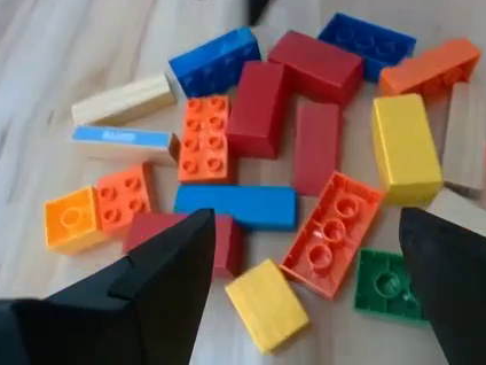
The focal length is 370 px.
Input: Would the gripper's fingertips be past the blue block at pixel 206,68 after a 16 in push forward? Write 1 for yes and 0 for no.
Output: 1
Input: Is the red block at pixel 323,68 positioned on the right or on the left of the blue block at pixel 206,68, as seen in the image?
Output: right
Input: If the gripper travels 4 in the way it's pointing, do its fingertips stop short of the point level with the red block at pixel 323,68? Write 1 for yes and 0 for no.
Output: 1
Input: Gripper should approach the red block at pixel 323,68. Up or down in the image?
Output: up
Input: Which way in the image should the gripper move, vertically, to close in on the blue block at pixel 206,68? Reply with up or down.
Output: up
